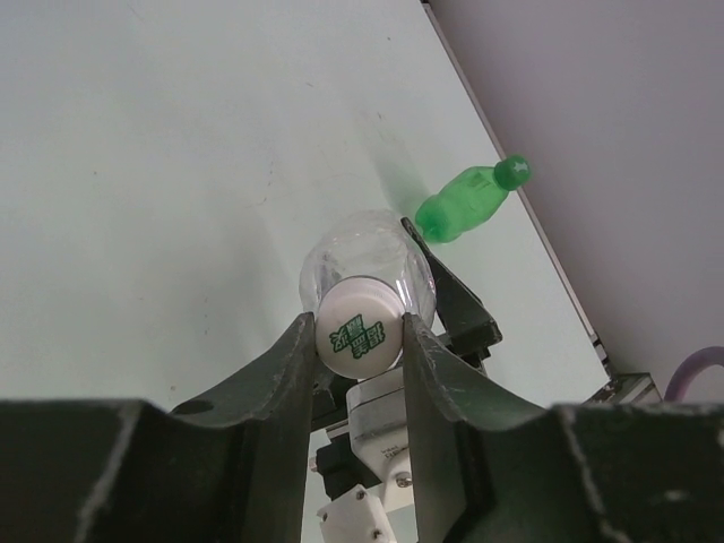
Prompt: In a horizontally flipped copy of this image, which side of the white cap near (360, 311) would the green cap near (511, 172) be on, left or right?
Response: left

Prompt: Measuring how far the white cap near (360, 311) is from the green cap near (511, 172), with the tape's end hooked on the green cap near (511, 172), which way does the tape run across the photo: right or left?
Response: left

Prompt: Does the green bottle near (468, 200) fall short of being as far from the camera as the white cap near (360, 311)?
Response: no

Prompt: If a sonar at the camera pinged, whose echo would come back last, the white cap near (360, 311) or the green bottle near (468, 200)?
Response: the green bottle

